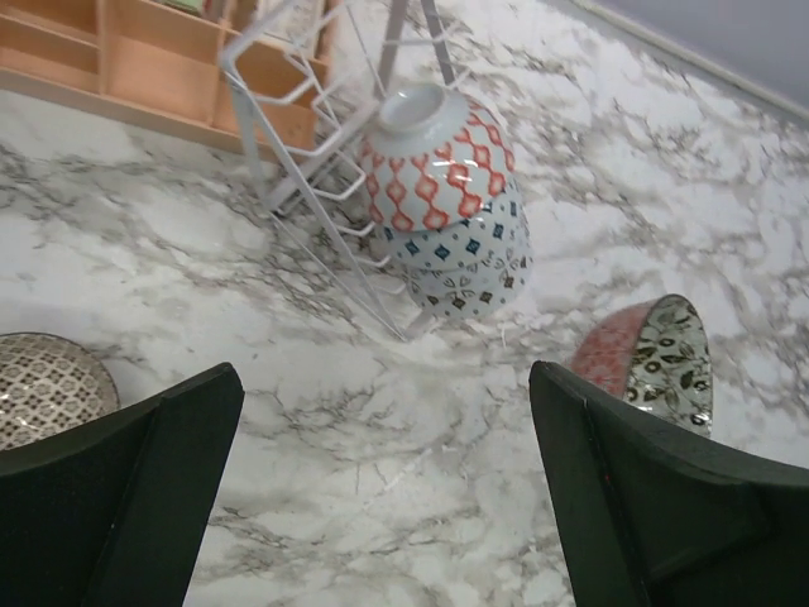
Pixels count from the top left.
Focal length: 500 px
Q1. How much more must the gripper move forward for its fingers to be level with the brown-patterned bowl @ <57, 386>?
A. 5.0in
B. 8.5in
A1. A.

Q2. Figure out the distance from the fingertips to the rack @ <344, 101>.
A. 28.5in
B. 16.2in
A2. B.

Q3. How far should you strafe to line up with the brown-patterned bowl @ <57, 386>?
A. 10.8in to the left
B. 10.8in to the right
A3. A.

